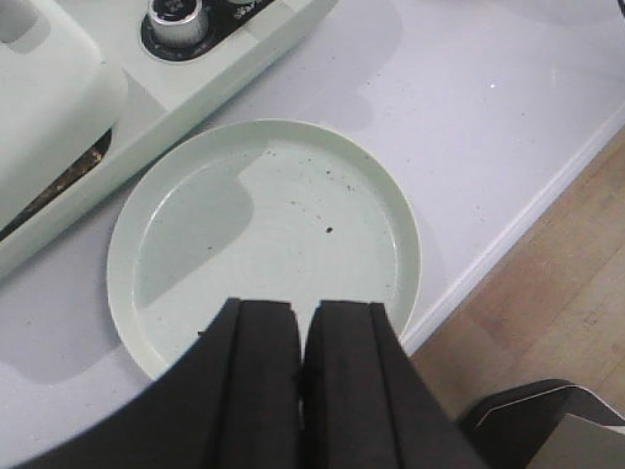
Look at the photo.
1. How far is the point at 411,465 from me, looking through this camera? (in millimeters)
Somewhere near 72mm.
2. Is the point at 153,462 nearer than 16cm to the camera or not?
yes
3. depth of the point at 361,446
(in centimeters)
Roughly 7.5cm.
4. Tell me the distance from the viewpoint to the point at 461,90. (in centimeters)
Estimated at 41.6cm.
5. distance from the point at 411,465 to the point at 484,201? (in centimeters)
I'd say 33.1cm.
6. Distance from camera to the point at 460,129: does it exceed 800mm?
no
